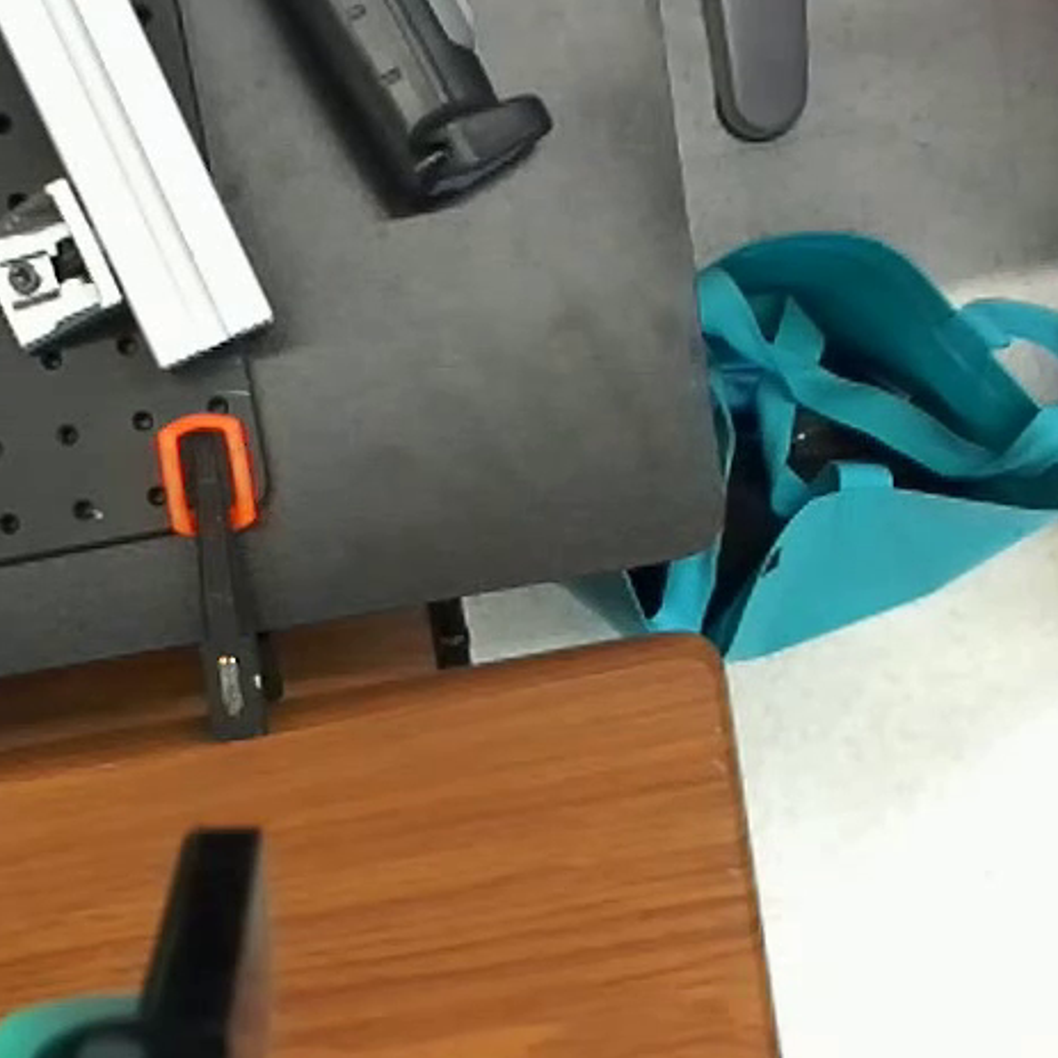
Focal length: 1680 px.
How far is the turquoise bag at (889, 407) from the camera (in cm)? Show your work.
Physical size ~ 22.8 cm
Edge pixels: (839, 628), (921, 271)
Size in pixels = sqrt((921 - 839)**2 + (628 - 271)**2) = 366 px
Distance = focal length * physical size / size in pixels = 1680 * 22.8 / 366 = 104.7 cm
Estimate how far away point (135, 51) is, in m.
0.504
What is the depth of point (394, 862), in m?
0.572
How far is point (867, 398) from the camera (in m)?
1.076
